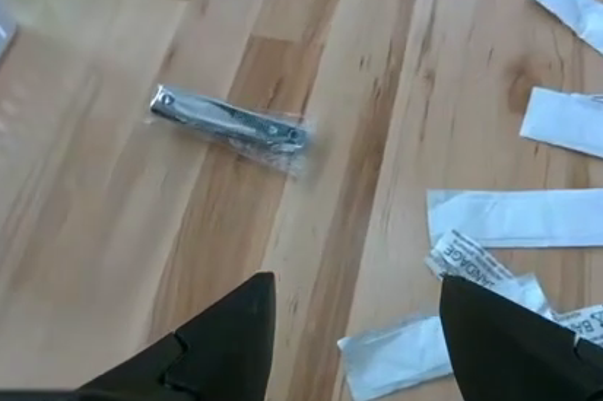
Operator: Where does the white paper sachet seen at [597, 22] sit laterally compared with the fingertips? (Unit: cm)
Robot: The side-to-side move that centers the gripper on the white paper sachet seen at [597, 22] is 14.4cm right.
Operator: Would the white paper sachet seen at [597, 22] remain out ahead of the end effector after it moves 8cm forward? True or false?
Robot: True.
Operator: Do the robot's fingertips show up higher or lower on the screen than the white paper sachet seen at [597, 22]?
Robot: The robot's fingertips are lower in the image.
